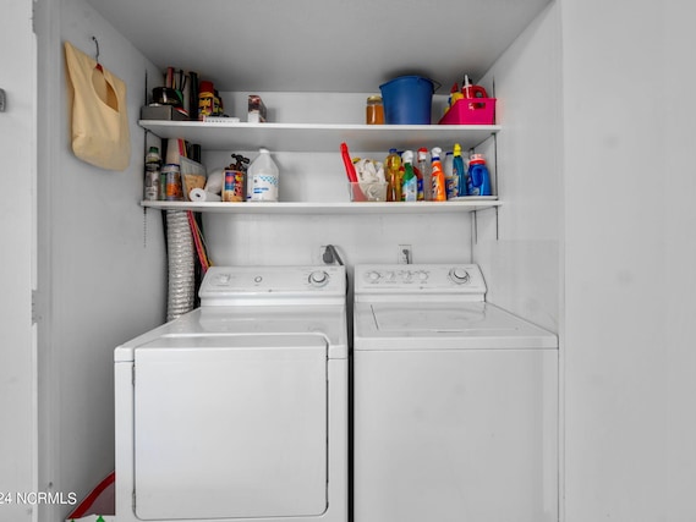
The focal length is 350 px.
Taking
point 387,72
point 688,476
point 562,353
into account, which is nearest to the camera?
point 688,476

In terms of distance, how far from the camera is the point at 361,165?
1.83m

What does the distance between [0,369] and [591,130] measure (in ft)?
6.11

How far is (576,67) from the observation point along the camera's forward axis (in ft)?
3.51

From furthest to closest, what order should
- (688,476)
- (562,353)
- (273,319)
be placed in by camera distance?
1. (273,319)
2. (562,353)
3. (688,476)

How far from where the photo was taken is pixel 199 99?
1.76 m

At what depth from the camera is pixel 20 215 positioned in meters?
1.00

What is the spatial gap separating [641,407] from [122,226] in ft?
6.41

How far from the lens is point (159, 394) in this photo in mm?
1078

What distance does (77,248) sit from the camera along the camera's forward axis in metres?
1.26

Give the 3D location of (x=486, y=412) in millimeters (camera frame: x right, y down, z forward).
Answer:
(454, 496, 1115)

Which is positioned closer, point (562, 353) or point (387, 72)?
point (562, 353)

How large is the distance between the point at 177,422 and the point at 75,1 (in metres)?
1.49

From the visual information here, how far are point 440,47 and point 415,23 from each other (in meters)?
0.22

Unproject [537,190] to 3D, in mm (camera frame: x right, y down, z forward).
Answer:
(718, -268, 1281)

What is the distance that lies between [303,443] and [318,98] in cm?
180

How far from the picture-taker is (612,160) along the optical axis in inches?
38.8

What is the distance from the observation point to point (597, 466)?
102 cm

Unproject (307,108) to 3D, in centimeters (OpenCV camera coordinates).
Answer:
(-23, -89, 203)

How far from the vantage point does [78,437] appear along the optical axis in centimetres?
124

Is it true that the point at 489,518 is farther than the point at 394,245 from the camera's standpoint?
No

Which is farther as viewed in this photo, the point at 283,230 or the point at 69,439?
the point at 283,230

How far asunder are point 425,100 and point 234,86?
106 cm
